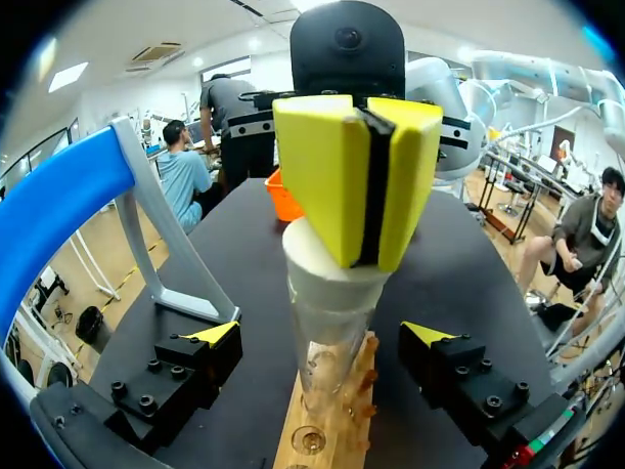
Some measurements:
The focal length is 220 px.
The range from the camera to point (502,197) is 100.0 inches.
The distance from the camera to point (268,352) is 8.9 inches.
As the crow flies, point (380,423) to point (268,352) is 6.0 inches.
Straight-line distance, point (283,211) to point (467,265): 14.9 inches.
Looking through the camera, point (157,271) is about 13.5 inches away.
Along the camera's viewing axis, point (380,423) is 5.8 inches out.
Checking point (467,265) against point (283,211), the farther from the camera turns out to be point (283,211).
